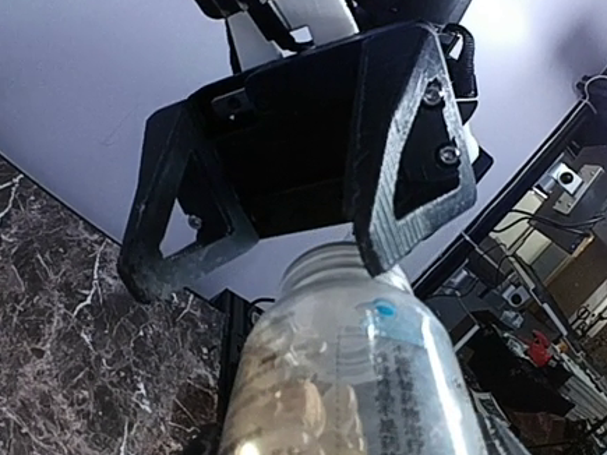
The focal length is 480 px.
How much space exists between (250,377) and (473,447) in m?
0.042

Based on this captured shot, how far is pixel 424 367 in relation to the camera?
0.081 m

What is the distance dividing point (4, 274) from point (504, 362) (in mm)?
3631

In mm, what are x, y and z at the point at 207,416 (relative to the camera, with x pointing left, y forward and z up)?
(127, 586, -246)

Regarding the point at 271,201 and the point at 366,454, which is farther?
the point at 271,201

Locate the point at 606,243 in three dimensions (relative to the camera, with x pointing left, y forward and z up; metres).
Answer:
(-3.639, 4.985, -0.253)

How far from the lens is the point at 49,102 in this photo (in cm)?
69.8

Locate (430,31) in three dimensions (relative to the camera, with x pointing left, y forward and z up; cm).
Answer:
(-3.9, 13.8, 6.1)

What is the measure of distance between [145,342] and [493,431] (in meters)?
0.603

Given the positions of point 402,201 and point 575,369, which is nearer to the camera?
point 402,201

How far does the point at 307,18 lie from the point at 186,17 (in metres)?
0.568

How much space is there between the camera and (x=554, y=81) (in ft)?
2.489

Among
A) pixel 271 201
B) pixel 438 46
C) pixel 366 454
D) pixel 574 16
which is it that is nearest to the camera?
pixel 366 454

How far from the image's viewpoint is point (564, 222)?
0.775 m

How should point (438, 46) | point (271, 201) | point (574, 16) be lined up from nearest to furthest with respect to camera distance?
1. point (438, 46)
2. point (271, 201)
3. point (574, 16)

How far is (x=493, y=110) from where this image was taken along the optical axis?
775 mm

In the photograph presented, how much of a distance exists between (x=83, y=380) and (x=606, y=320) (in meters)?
5.863

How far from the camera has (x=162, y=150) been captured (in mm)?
161

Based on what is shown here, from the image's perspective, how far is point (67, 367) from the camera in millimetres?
484

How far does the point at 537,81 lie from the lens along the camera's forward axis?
0.757 meters

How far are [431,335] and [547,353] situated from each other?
13.556 ft

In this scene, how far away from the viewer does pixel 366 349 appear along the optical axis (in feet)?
0.270

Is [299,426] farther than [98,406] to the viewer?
No
